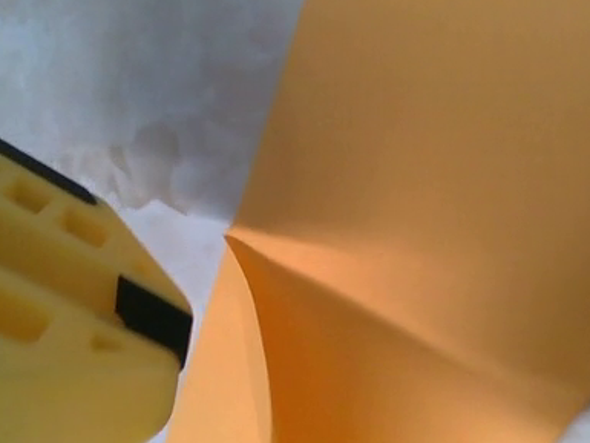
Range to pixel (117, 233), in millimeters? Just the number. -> 127
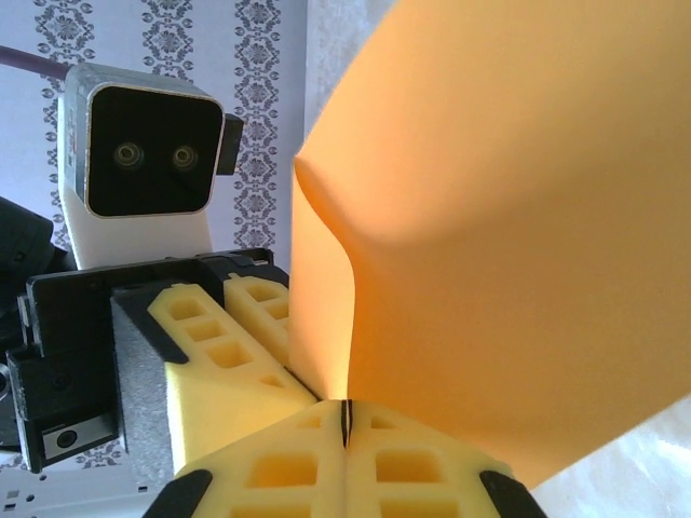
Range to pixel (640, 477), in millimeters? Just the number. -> 151
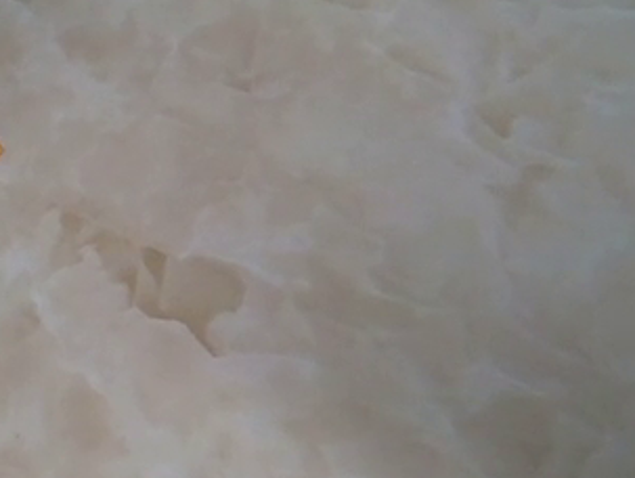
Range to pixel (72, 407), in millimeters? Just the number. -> 255
